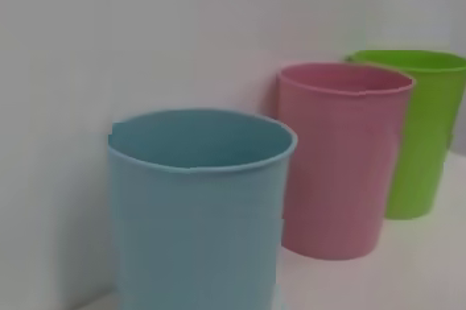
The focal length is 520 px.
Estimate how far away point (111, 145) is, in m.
0.455
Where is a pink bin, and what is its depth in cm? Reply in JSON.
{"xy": [347, 132], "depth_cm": 59.9}
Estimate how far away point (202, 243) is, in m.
0.409
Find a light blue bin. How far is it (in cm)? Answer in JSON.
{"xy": [198, 220], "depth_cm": 39.8}
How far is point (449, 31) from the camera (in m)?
0.939
